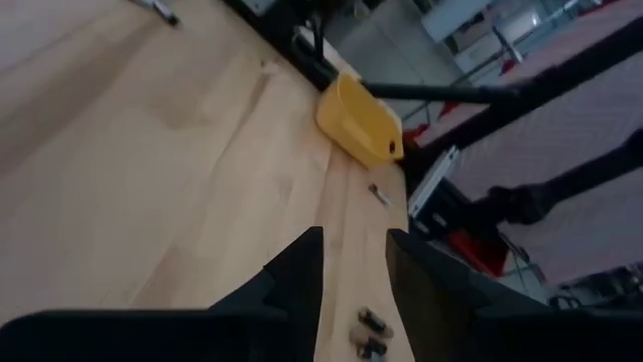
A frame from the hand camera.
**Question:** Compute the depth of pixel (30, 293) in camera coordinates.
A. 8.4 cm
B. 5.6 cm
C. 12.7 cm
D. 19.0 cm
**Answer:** D

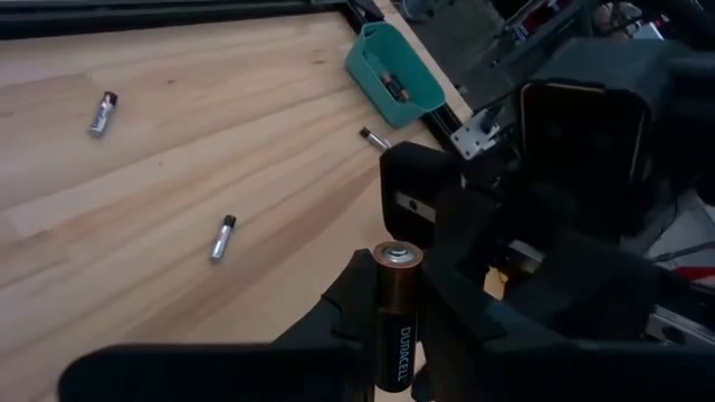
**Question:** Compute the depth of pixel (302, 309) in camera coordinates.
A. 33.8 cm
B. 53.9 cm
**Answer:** A

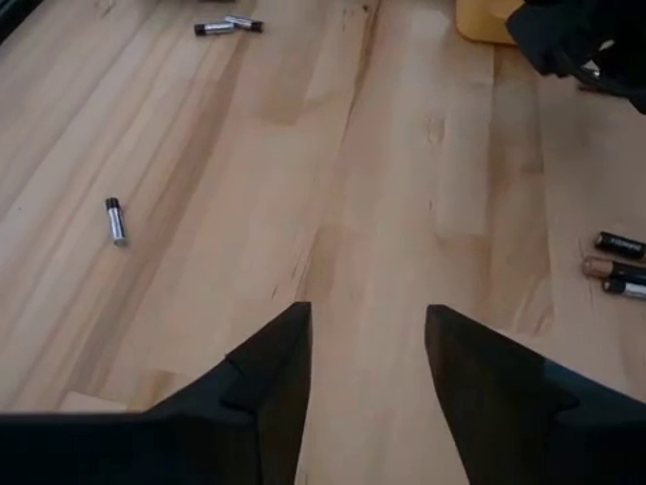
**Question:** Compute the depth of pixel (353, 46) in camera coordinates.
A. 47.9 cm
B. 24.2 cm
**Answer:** A

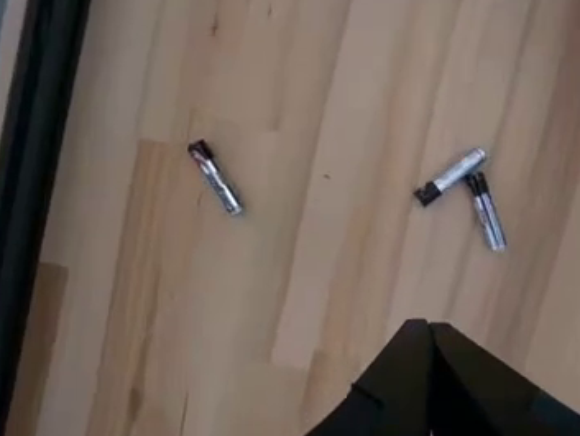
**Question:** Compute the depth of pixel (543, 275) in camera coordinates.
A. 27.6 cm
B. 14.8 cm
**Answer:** A

